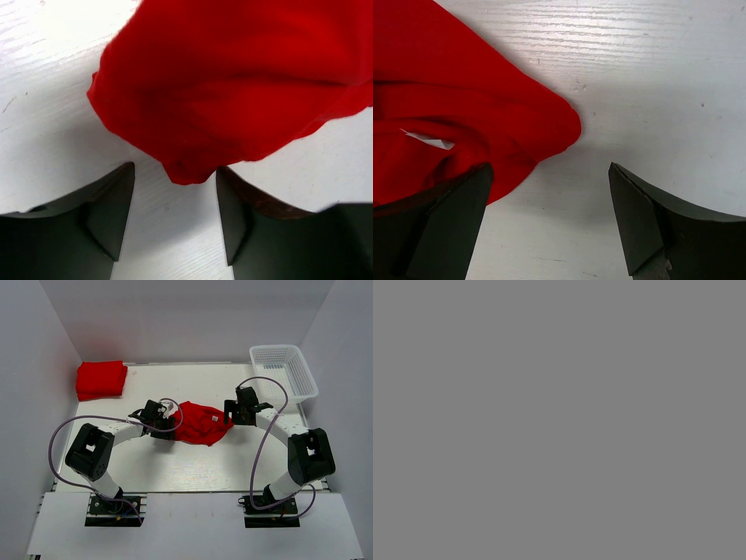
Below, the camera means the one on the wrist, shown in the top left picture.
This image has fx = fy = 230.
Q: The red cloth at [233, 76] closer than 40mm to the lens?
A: Nope.
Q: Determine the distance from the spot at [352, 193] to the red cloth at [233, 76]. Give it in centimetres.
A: My estimate is 24.7cm.
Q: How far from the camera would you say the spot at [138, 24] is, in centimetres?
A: It's 6.5cm away.
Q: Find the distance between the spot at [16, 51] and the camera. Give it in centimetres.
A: Looks like 11.1cm.
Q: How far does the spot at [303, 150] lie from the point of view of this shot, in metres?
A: Looks like 0.196m.
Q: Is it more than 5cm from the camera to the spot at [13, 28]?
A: Yep.
